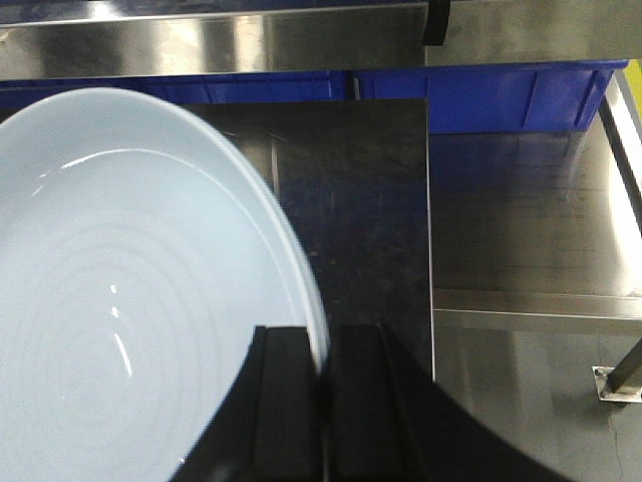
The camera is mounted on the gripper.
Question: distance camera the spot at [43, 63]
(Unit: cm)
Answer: 42.6

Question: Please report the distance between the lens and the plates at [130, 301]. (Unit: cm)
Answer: 19.1

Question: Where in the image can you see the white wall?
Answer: no white wall in view

